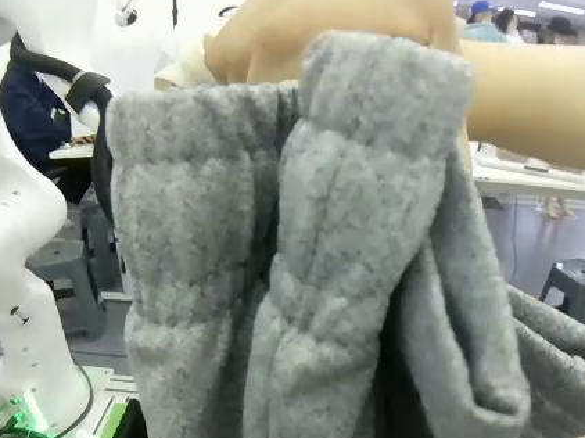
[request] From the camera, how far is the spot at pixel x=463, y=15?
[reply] In this image, the depth of the spot at pixel x=463, y=15 is roughly 153.5 in.
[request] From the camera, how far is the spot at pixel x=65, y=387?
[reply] In this image, the depth of the spot at pixel x=65, y=387 is roughly 29.9 in.
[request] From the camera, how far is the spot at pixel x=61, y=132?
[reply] In this image, the depth of the spot at pixel x=61, y=132 is roughly 93.9 in.
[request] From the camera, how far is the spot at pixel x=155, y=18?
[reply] In this image, the depth of the spot at pixel x=155, y=18 is roughly 94.4 in.
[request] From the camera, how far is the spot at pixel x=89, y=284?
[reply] In this image, the depth of the spot at pixel x=89, y=284 is roughly 96.9 in.
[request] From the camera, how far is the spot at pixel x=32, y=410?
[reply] In this image, the depth of the spot at pixel x=32, y=410 is roughly 27.5 in.
